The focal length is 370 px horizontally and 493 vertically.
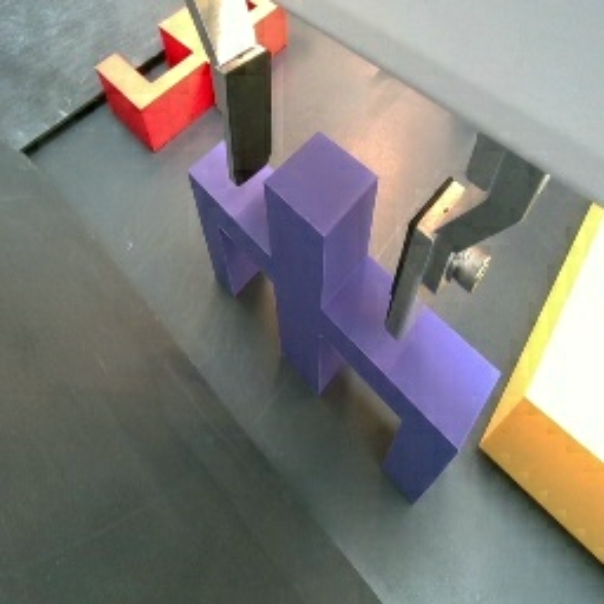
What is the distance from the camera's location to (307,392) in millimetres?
208

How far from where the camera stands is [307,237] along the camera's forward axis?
0.131 metres

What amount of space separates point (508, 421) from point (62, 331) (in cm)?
20.1

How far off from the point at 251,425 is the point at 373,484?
0.223ft

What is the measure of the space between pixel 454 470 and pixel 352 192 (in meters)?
0.124

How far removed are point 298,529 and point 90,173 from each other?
258mm

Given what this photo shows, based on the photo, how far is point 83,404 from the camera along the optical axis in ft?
0.473

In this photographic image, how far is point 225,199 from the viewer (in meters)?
0.179

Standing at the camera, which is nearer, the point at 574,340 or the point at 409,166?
the point at 574,340

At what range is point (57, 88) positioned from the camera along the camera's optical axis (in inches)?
12.08

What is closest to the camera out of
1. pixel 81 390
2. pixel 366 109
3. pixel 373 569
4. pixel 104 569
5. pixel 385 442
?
pixel 104 569

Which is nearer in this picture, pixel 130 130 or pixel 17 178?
pixel 17 178

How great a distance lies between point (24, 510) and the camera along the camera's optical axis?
0.106 metres

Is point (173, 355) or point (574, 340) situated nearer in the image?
point (574, 340)

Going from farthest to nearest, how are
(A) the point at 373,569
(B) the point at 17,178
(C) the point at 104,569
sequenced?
(B) the point at 17,178 → (A) the point at 373,569 → (C) the point at 104,569

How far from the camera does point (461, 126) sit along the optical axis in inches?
11.69

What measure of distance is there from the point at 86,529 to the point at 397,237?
21.2 cm

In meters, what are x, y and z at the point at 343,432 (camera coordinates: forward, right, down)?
(0.197, 0.026, 0.051)

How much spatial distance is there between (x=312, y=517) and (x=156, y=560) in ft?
0.274

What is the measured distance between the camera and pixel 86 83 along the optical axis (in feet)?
1.041

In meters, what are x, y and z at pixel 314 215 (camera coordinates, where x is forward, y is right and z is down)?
(0.127, 0.007, -0.023)

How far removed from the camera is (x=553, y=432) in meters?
0.144

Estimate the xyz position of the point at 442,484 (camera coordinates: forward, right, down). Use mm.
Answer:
(184, 74, 68)
